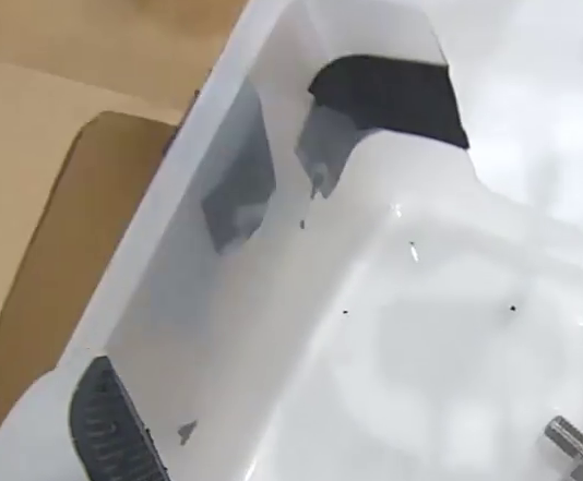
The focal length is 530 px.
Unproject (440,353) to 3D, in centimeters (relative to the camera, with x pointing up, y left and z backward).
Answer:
(-4.1, -5.5, -18.9)

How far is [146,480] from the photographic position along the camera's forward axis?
0.101 meters

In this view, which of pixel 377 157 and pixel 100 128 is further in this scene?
pixel 377 157

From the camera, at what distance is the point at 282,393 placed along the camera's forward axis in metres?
0.204

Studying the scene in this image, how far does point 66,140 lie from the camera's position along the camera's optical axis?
0.678 feet

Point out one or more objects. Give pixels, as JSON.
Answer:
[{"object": "clear bin", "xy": [360, 444]}]

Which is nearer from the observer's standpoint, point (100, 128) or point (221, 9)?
point (100, 128)

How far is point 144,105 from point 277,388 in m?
0.109

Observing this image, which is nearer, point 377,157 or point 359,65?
point 359,65

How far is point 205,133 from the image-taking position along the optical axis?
15.0 cm

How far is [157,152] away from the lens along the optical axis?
0.157m

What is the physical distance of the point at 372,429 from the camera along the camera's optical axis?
0.611ft

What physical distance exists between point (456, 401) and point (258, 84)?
121 mm

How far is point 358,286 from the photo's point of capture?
0.692 feet

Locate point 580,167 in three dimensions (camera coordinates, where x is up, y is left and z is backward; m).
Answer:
(0.030, -0.111, -0.199)

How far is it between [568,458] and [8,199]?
0.219 m

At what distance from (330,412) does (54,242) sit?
0.364 feet

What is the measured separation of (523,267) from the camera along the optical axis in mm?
191
